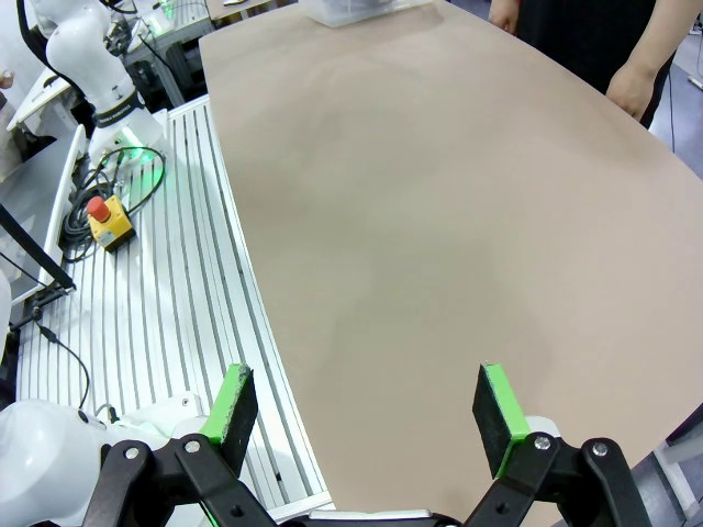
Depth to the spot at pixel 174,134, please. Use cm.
88.6 cm
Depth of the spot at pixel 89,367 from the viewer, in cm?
54.6 cm
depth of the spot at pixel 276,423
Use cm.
46.3 cm
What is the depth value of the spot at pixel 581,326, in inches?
12.8 in
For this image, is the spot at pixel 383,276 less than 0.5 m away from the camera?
yes
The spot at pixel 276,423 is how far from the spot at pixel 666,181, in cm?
59.9 cm
